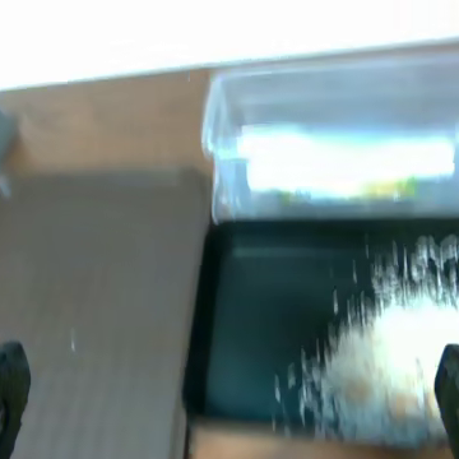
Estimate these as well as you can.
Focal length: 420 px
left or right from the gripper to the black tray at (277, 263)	right
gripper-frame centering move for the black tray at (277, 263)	right 4.6 centimeters, down 12.5 centimeters
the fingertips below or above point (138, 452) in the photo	above
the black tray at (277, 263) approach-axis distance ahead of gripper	27.6 centimeters
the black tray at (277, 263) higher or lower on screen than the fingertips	higher
